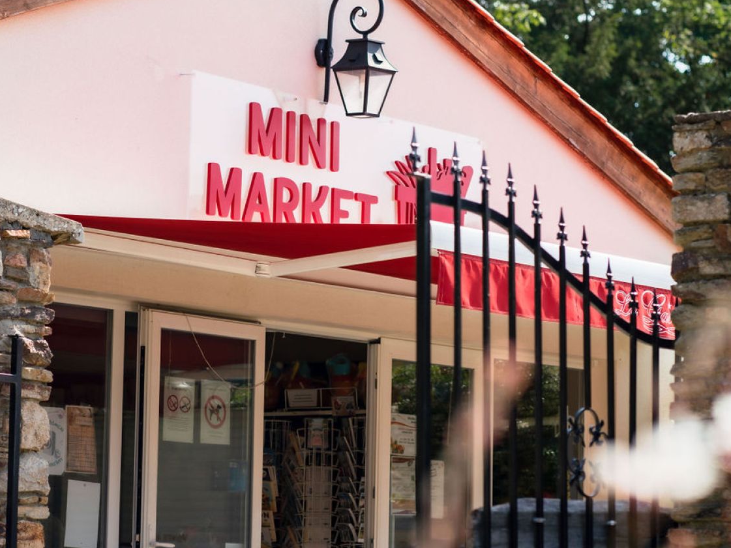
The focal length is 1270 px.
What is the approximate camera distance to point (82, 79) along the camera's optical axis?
7.93m

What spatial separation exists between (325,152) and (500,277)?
94.1 inches

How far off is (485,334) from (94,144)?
4.47 meters

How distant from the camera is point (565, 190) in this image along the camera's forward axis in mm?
11147

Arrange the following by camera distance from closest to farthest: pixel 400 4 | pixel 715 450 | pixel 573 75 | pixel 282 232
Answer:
pixel 715 450
pixel 282 232
pixel 400 4
pixel 573 75

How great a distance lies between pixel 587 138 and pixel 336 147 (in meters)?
2.93

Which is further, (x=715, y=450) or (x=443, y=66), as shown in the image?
(x=443, y=66)

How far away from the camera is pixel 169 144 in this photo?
8.39 m

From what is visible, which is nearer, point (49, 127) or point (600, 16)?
point (49, 127)

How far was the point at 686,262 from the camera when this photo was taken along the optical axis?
4.85 metres

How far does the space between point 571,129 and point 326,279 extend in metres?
2.92

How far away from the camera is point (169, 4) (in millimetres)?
8554

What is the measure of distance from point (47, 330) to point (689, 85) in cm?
1733

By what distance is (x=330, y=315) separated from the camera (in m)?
10.0

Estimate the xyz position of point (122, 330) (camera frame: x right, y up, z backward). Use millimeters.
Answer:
(-1676, -392, -8784)

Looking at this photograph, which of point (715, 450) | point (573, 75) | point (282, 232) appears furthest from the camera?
point (573, 75)

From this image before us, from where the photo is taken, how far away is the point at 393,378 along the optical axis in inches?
420

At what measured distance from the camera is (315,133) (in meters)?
9.34

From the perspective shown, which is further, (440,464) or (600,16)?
(600,16)

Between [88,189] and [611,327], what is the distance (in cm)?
423

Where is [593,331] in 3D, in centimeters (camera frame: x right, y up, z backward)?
(204, -52, -1137)

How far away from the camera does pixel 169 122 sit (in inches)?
331

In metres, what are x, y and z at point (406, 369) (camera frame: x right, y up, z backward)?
(0.35, -0.81, -10.78)
